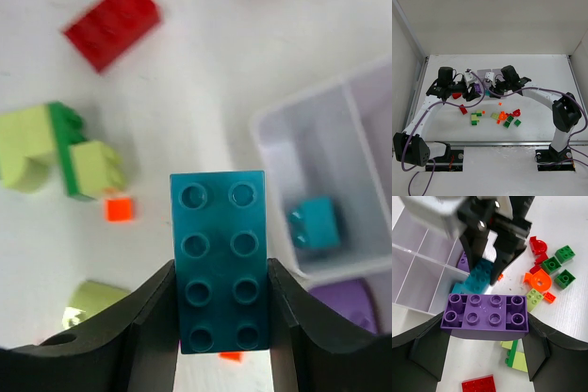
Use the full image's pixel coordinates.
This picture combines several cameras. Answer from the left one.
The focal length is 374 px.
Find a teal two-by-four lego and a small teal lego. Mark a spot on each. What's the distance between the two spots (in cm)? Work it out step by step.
Teal two-by-four lego: pixel (219, 259), depth ≈ 12.5 cm
Small teal lego: pixel (316, 223), depth ≈ 23.6 cm
Gap in the image plane ≈ 5.7 cm
Depth gap = 23.6 − 12.5 = 11.1 cm
Total distance = √(gap in the image plane² + depth gap²) = √(5.7² + 11.1²) = 12.5 cm
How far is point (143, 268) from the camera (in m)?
0.265
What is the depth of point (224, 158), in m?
0.272
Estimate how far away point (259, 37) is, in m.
0.279
